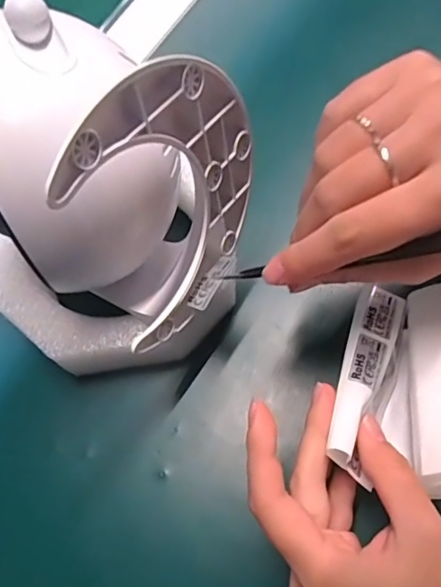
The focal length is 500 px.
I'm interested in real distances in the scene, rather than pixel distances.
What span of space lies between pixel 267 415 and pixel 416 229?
0.298 feet

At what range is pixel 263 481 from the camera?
18.7 centimetres

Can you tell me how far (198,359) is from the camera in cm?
29.9

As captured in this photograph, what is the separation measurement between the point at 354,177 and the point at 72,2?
13.84 inches

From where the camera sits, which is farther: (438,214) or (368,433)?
(368,433)

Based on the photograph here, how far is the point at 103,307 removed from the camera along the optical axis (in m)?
0.28

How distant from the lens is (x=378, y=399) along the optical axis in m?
0.23

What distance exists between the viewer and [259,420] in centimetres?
19.9

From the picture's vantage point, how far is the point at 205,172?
23.1 cm

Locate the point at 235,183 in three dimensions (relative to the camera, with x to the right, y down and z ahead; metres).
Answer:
(0.008, -0.049, 0.251)

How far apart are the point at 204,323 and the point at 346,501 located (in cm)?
12.8

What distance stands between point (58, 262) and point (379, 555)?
0.18m

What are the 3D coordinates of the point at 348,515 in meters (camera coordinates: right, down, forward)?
(0.062, 0.106, 0.220)

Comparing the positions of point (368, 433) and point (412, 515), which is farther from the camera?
point (368, 433)

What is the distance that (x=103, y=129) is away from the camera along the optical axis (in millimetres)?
179

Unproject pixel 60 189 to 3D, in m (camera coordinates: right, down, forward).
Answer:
(-0.051, -0.031, 0.173)

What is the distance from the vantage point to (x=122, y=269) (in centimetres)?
26.0

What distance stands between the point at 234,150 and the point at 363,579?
0.19 metres

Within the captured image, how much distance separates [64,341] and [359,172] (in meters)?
0.17

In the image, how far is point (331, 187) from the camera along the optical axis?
0.20m
